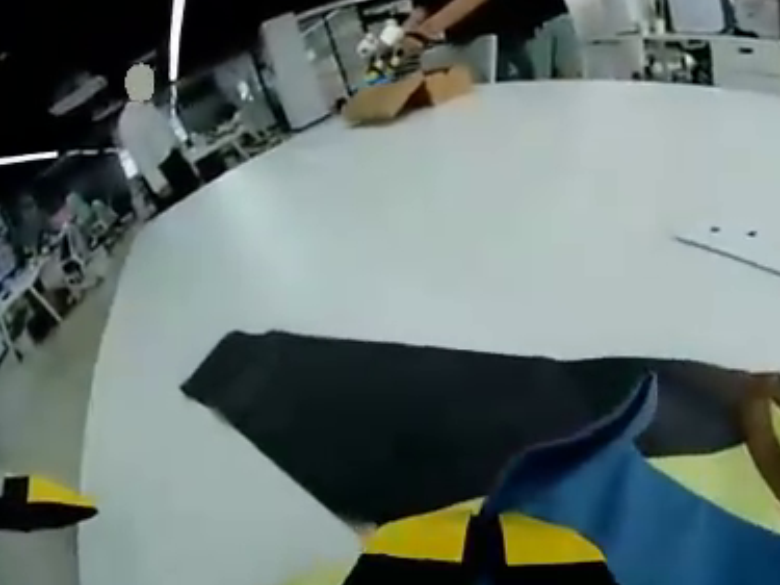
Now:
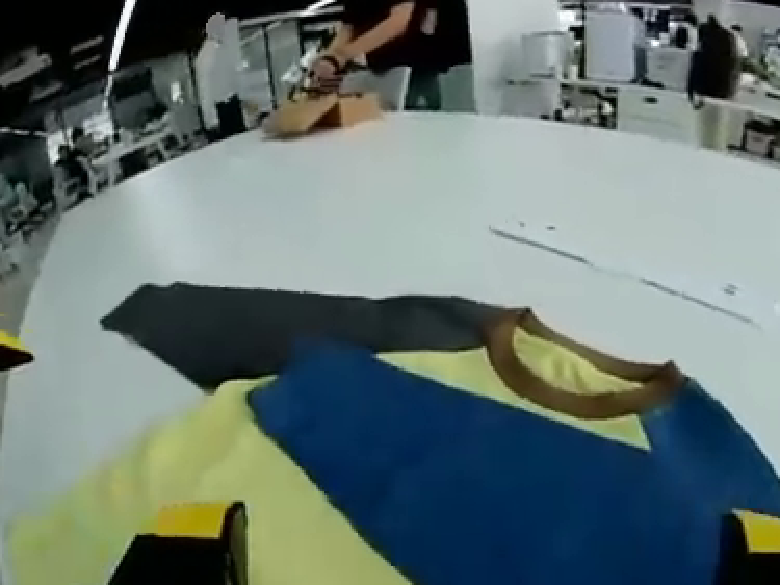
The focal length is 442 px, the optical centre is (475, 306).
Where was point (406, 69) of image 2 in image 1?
[492, 38]
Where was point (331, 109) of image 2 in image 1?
[418, 88]
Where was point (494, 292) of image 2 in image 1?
[723, 343]
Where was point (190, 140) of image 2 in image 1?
[266, 136]
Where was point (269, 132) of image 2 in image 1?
[351, 119]
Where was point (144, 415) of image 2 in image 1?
[260, 559]
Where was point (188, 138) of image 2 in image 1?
[264, 134]
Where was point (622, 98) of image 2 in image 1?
[716, 50]
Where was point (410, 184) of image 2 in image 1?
[547, 173]
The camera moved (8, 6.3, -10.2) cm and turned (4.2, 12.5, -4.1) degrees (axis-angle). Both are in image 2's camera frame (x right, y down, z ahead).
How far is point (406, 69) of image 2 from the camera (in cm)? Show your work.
Match in image 1: (492, 38)
Lens distortion: too large to triangulate
Depth ≈ 133.3 cm
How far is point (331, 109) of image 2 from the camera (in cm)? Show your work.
Match in image 1: (418, 88)
Lens distortion: too large to triangulate
Depth ≈ 117.7 cm
